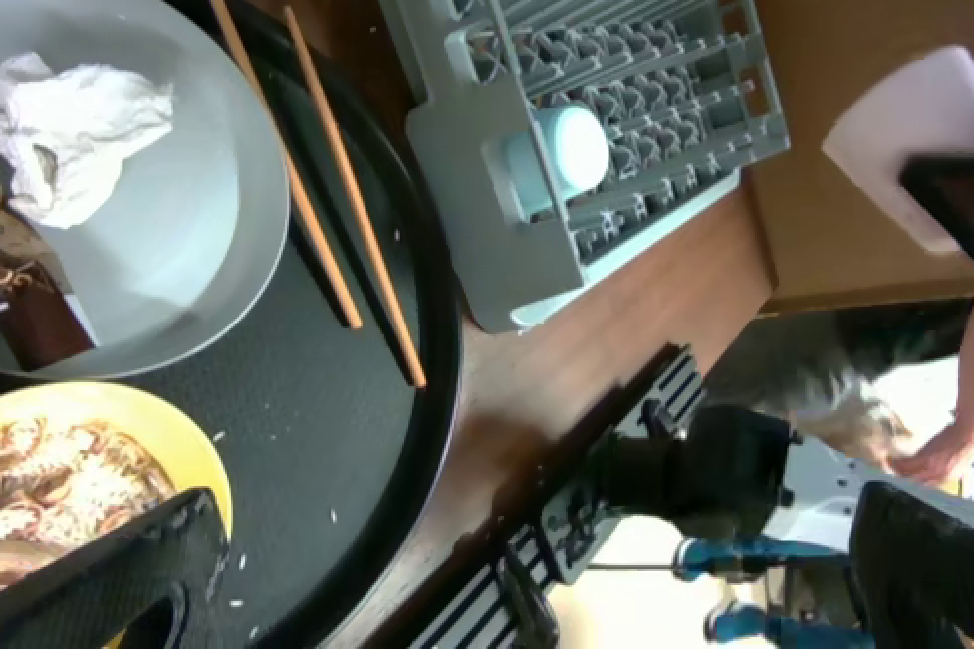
**Question:** How much up or down, in end-effector terms, separates the jaws' aim from the white napkin near x=66, y=122 (centimeters)?
**Answer:** Up by 1.9 centimeters

**Question:** The white napkin near x=66, y=122 sideways from the fingers: how far (centimeters)?
**Answer:** Left by 19.4 centimeters

**Question:** In the direction the gripper is pointing, how far off is the white napkin near x=66, y=122 (centimeters)?
**Answer:** ~19.4 centimeters

**Question:** The plate near x=172, y=257: left or right of the hand?
**Answer:** Left

**Question:** How far forward, along the gripper's axis, is the plate near x=172, y=257 from the tips of the jaws (centimeters)?
**Answer:** ~22.5 centimeters

